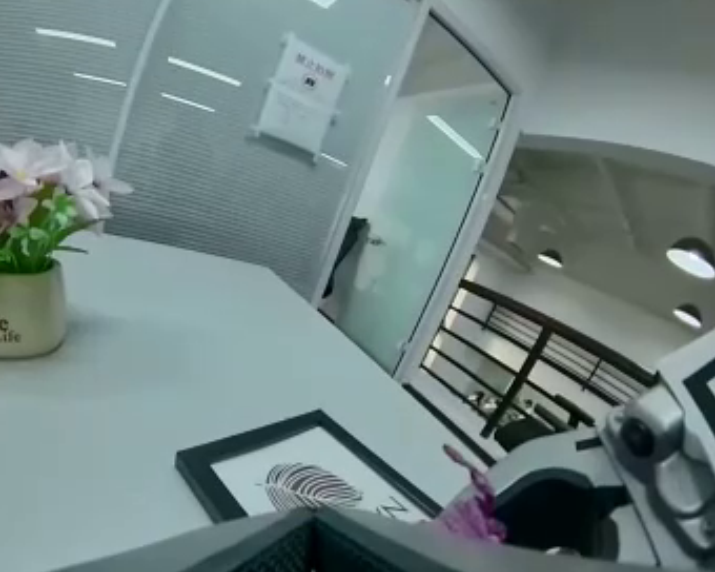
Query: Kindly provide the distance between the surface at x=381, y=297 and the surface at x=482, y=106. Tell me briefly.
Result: From the surface at x=381, y=297 to the surface at x=482, y=106 it is 158.3 cm.
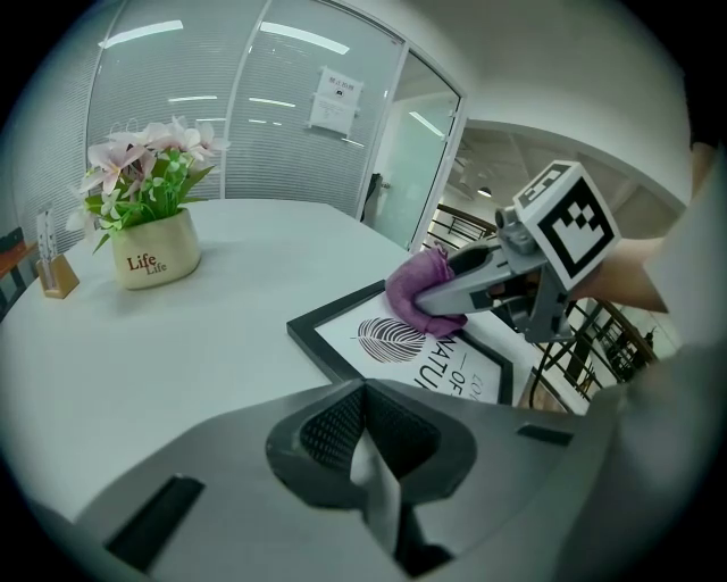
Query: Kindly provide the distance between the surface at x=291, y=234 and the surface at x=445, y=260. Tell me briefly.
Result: From the surface at x=291, y=234 to the surface at x=445, y=260 it is 31.9 cm.
